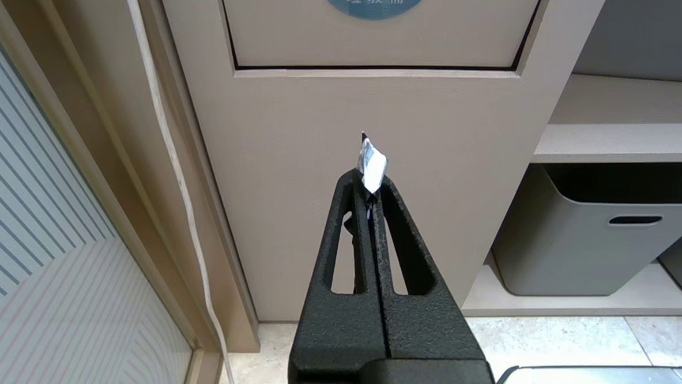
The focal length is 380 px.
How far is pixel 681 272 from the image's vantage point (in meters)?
0.756

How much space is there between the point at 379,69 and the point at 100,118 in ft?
0.860

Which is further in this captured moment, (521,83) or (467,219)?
(467,219)

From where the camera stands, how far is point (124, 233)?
0.387 meters

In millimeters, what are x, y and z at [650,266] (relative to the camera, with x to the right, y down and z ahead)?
(651, 156, 802)

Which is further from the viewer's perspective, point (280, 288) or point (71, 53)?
point (280, 288)

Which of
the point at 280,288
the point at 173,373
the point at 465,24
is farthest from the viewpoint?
the point at 280,288

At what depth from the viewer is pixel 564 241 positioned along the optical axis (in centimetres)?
61.3

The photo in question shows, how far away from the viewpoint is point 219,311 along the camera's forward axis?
1.924 ft

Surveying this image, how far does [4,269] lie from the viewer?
25.7 centimetres

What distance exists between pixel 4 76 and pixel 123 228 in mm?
175

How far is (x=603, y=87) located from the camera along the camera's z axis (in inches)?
22.77

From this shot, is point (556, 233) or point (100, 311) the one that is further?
point (556, 233)

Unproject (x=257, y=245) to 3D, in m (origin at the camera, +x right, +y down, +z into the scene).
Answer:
(-0.122, 0.078, 0.548)

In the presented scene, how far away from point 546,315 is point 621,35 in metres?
0.515

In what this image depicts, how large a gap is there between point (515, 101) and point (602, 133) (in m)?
0.192

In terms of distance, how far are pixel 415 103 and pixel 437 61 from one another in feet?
0.147

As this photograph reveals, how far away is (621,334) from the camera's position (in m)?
0.737

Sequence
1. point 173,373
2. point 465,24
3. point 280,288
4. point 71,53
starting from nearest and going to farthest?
point 71,53 < point 465,24 < point 173,373 < point 280,288

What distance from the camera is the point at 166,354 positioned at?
1.618ft

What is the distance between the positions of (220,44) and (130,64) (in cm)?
7.8

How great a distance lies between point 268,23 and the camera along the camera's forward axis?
345 mm

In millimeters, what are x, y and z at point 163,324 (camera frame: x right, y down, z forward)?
(-235, 176, 488)
